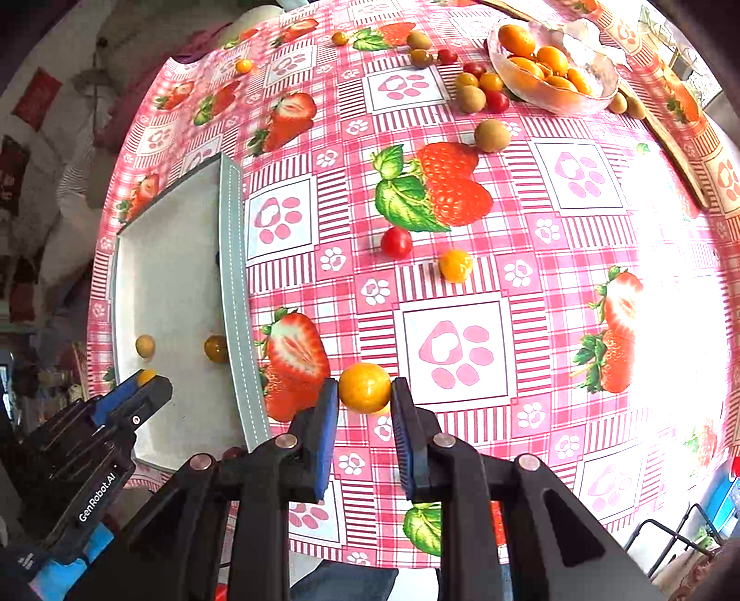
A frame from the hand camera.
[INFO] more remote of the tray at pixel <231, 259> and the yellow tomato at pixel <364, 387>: The tray.
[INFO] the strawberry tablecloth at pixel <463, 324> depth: 0.177 m.
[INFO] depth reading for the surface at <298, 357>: 0.209 m.
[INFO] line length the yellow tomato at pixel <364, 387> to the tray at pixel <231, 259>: 0.159 m.
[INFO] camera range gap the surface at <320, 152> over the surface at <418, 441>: 0.143 m.
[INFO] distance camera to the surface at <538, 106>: 0.159 m.
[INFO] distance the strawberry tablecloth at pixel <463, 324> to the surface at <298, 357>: 0.121 m.
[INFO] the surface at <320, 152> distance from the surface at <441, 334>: 0.185 m.
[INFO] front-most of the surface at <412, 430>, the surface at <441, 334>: The surface at <412, 430>.
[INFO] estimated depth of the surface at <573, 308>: 0.154 m.
